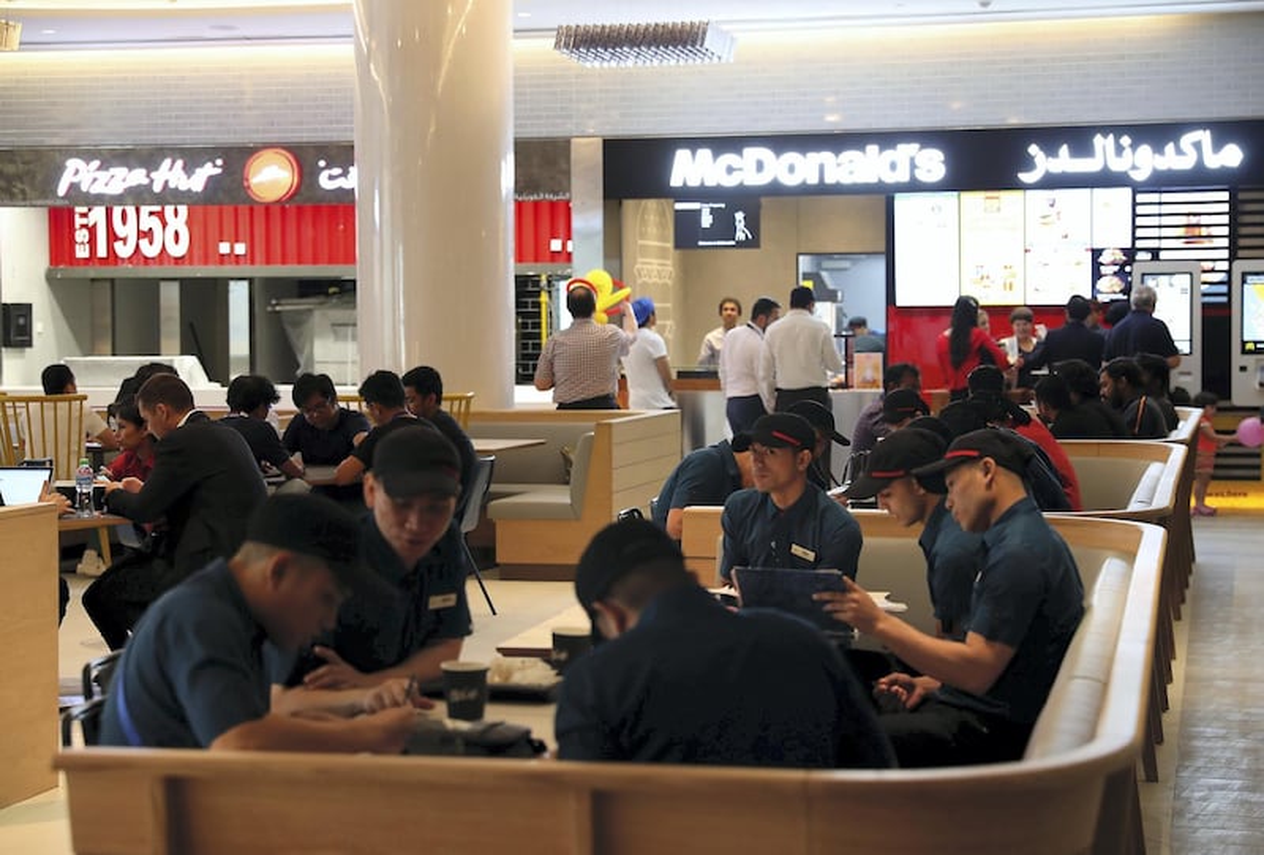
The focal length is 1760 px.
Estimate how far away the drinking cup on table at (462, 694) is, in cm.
309.0
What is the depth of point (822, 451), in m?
6.309
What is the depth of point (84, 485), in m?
6.766
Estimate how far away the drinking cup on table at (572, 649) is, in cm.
352.7
